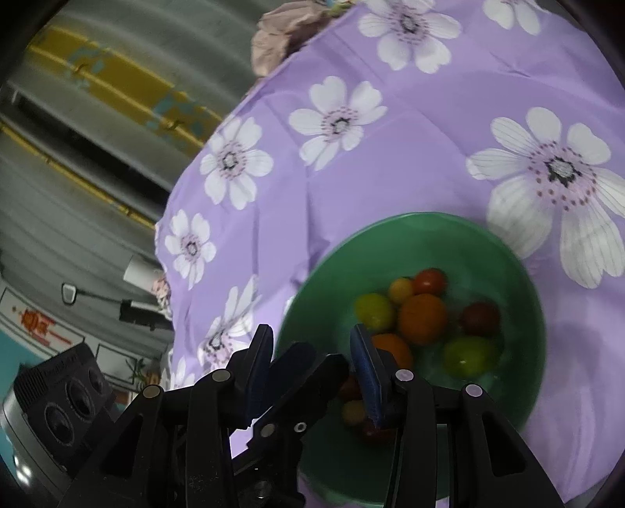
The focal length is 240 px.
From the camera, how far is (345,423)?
7.33 inches

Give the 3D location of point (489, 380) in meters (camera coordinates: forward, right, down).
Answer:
(0.129, 0.133, 0.084)

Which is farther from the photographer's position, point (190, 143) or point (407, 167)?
point (190, 143)

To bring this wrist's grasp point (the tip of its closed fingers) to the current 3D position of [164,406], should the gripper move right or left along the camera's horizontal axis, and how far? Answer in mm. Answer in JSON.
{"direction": "left", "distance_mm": 52}

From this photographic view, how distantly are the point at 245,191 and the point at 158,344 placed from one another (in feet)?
6.992

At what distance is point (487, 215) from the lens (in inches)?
7.46

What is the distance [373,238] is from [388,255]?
0.022 meters

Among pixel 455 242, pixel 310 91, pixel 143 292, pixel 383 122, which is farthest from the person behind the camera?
pixel 143 292

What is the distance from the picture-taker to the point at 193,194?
25.32 inches

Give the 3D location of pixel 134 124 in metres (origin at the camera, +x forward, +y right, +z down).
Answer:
(0.752, -0.837, -0.678)

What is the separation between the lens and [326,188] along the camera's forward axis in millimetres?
402

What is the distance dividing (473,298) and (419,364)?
0.235ft

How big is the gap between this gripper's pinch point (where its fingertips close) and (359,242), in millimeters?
101

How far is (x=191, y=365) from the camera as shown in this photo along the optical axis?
508mm

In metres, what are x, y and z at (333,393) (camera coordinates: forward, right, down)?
(0.102, 0.010, 0.059)

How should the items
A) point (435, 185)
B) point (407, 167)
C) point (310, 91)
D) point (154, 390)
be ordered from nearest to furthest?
point (154, 390) → point (435, 185) → point (407, 167) → point (310, 91)

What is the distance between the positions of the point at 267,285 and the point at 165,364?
224.8 centimetres

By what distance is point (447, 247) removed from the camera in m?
0.165

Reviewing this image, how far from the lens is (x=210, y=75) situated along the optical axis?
0.697m

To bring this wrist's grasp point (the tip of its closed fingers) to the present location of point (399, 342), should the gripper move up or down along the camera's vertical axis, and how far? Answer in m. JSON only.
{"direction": "down", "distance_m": 0.024}

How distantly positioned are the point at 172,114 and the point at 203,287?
784 millimetres

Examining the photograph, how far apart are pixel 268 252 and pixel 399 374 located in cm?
39.6

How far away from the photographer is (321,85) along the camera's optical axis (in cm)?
43.8

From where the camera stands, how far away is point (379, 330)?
0.669ft

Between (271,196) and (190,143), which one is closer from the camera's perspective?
(271,196)

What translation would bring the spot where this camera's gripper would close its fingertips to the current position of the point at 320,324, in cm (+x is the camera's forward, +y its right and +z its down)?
(10.5, 0.8, 2.0)
